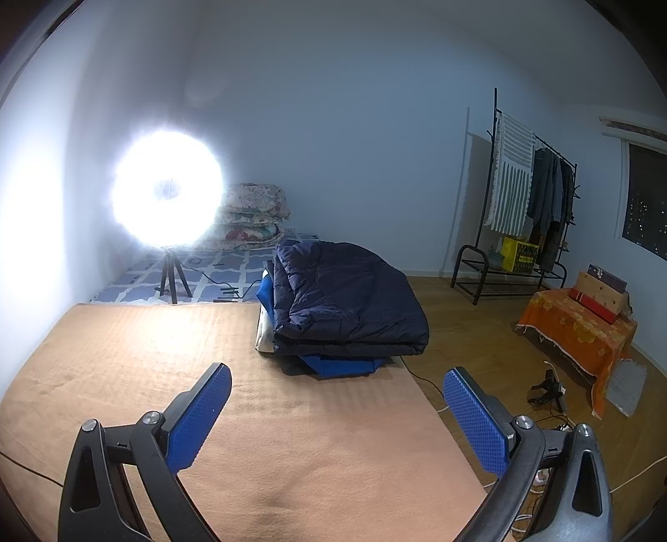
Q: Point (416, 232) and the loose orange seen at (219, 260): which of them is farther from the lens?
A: Loose orange not visible.
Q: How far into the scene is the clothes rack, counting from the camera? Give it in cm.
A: 148.2
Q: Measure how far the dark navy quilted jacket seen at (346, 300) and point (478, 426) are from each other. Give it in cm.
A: 38.2
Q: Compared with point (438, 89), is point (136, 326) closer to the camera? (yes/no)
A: Yes.
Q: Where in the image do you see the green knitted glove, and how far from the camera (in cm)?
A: No green knitted glove visible.
